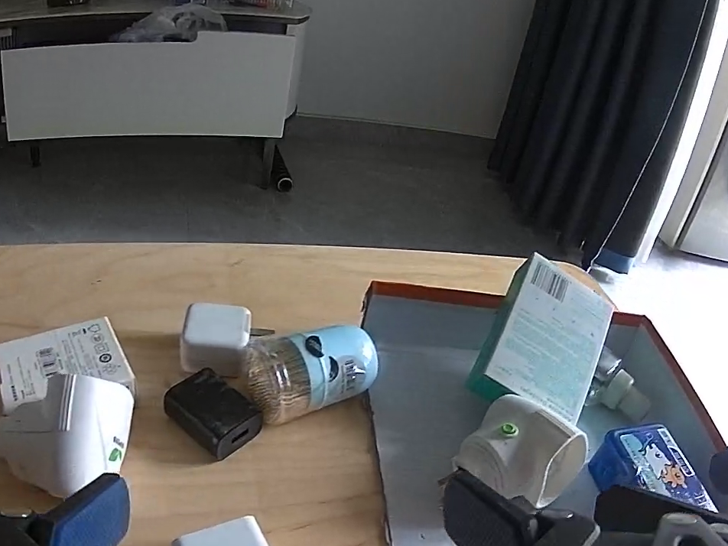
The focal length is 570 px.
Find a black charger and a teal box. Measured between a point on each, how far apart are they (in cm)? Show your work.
Black charger: pixel (212, 414), depth ≈ 28.6 cm
Teal box: pixel (544, 336), depth ≈ 31.0 cm
Offset across the image ≈ 19.1 cm
Depth offset = 31.0 - 28.6 = 2.4 cm
Distance = √(offset across the image² + depth offset²) = √(19.1² + 2.4²) = 19.3 cm
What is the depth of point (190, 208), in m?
1.19
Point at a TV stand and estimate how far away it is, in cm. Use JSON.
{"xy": [146, 73], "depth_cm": 96.3}
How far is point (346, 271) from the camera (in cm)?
43.0
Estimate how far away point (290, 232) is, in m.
1.16
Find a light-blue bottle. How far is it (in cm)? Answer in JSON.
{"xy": [310, 372], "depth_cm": 29.1}
